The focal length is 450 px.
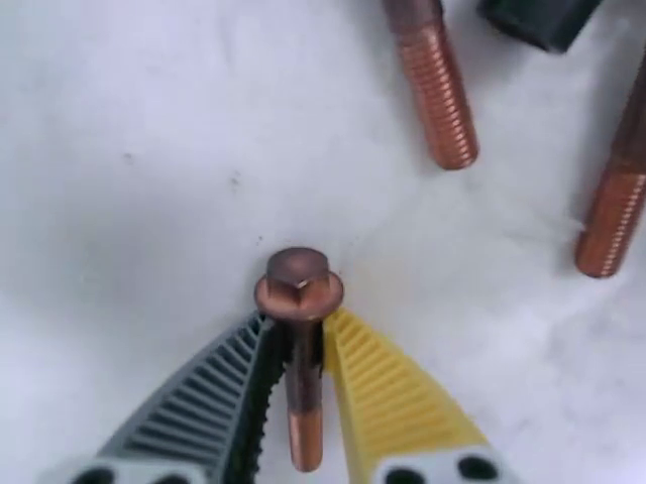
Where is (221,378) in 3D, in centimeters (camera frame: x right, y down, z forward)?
(-2.2, 2.8, 9.5)

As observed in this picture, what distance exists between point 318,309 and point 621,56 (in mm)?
89

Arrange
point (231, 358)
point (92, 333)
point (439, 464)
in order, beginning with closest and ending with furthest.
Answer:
point (439, 464), point (231, 358), point (92, 333)

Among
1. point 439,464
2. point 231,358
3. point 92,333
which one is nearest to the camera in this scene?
point 439,464

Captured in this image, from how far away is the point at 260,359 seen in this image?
0.10 metres

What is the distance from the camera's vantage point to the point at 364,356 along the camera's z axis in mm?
105

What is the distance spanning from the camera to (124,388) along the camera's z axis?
151 mm

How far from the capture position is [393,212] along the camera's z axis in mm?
121

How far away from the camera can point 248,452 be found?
8.6cm

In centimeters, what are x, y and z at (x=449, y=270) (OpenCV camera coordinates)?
(3.5, 0.7, 12.6)

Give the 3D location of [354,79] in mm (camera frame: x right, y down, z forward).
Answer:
(7, -38, 106)

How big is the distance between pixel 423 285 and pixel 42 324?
0.12 meters

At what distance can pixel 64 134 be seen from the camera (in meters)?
0.12

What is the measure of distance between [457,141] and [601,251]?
0.05 m

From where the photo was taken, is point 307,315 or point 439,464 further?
point 307,315

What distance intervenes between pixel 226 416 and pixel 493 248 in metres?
0.08

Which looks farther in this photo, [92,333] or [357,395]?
[92,333]

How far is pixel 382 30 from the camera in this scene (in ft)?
0.33

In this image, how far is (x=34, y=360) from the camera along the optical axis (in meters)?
0.14

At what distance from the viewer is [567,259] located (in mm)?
123

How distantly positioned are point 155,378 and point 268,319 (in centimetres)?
5.9
